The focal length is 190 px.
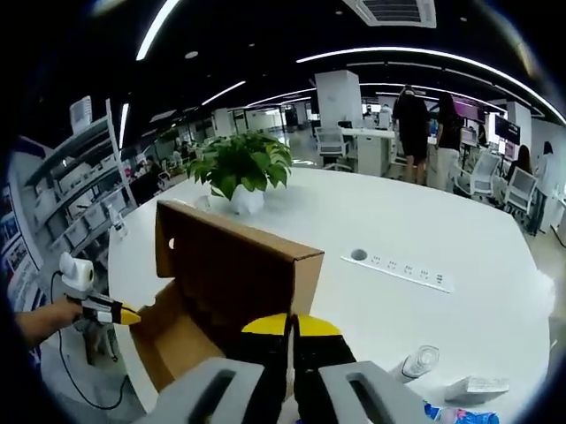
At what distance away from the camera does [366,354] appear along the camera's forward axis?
237mm

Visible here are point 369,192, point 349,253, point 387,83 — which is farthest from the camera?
point 387,83

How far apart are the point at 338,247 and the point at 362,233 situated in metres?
0.09

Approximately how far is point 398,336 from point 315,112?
6.12 meters

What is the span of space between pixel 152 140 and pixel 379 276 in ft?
22.17

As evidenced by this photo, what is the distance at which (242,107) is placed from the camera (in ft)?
16.95

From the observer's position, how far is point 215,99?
4886mm

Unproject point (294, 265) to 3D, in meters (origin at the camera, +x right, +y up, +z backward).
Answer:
(0.002, -0.021, -0.101)

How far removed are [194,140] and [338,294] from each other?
6623 mm

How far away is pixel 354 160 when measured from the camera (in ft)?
10.49

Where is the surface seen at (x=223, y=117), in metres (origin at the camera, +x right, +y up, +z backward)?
(-2.293, 3.710, -5.245)

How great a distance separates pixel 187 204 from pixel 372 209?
922 mm

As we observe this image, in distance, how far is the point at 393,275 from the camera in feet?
1.21

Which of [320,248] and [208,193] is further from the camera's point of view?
[208,193]

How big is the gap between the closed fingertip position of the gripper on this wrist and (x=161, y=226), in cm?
28.8

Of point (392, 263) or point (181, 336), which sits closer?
point (181, 336)

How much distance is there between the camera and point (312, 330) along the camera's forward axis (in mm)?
88

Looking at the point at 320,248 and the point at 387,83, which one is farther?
the point at 387,83

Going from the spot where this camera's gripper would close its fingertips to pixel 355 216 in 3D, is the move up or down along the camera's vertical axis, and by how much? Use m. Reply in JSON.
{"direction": "up", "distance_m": 0.090}

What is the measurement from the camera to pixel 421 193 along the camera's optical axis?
677 mm

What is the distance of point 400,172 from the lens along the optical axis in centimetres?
260.2

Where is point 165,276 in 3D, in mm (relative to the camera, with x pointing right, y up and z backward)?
(-242, -94, -294)

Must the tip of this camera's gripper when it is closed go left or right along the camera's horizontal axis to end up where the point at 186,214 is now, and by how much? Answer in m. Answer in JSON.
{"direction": "left", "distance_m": 0.140}

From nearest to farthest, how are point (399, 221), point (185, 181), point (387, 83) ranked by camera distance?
point (399, 221), point (185, 181), point (387, 83)

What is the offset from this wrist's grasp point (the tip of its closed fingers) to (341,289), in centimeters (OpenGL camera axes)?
(9.4, -7.4, -23.7)

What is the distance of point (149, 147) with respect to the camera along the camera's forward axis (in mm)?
4339

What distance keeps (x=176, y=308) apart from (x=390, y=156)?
3388 mm
